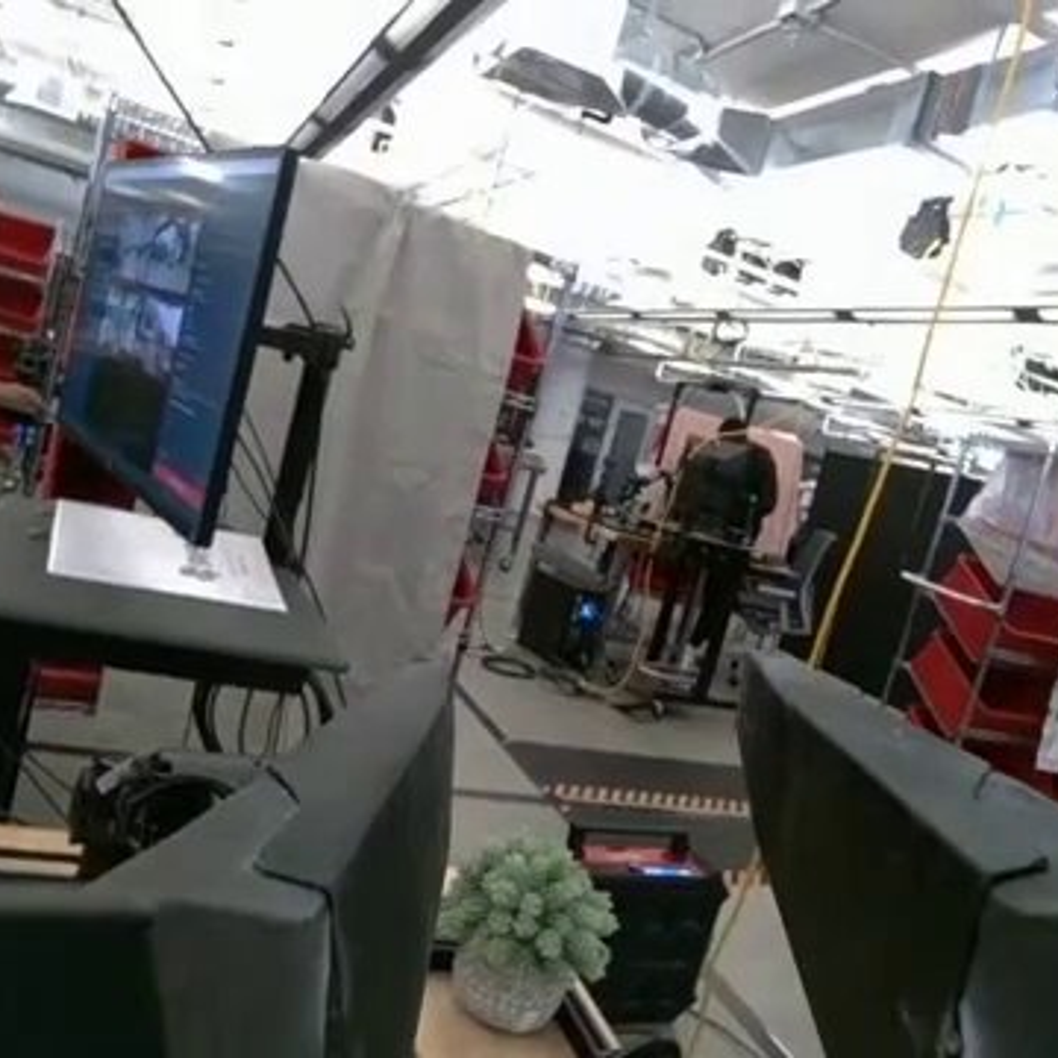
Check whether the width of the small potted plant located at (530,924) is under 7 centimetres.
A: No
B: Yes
A
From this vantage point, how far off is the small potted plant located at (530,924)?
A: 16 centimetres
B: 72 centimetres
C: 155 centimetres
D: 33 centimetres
B
